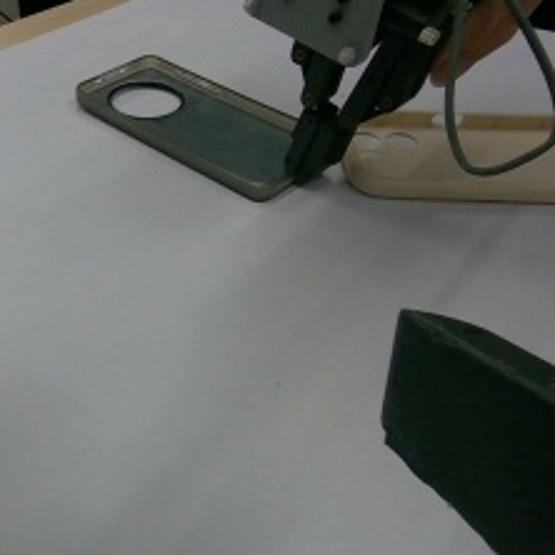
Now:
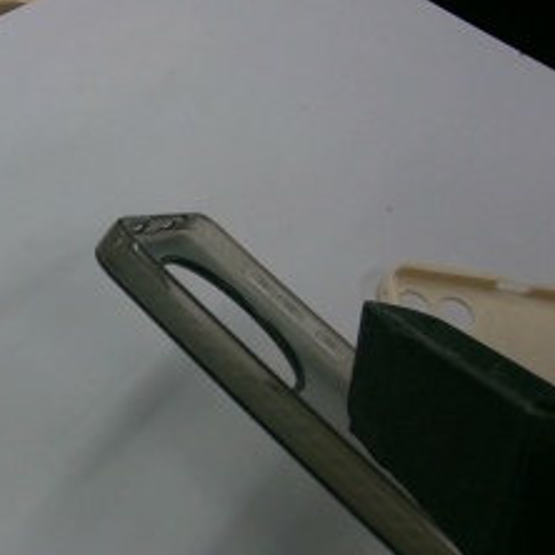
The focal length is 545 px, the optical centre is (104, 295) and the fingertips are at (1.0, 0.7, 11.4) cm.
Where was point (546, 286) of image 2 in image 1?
[474, 112]
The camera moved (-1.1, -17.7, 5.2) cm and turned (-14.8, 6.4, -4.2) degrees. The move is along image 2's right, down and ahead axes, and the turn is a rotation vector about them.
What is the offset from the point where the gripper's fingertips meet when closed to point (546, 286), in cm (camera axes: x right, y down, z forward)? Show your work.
Same point in image 1: (474, 112)
Lens distortion: small
With the camera's turn undone = (474, 112) rotated by (14.8, -6.4, 4.2) degrees = (446, -14)
Disparity in y = -14 - 286 = -300 px
Pixels from centre = -14 - 295 = -309 px
Depth = (focal length · move down - pixels from centre · move ahead) / disparity = (545 · (-17.7) - (-309) · 5.2) / (-300) = (-9646.5 - (-1606.8)) / (-300) = -8039.7 / (-300) = 26.8 cm
Right of the camera ≈ 22.0 cm
Down from the camera ≈ -0.5 cm
From the fingertips = (right, down, depth) - fingertips = (22.0, -0.5, 26.8) - (1.0, 0.7, 11.4) = (21.0, -1.2, 15.4) cm
Would the fingertips close on that exact spot? no
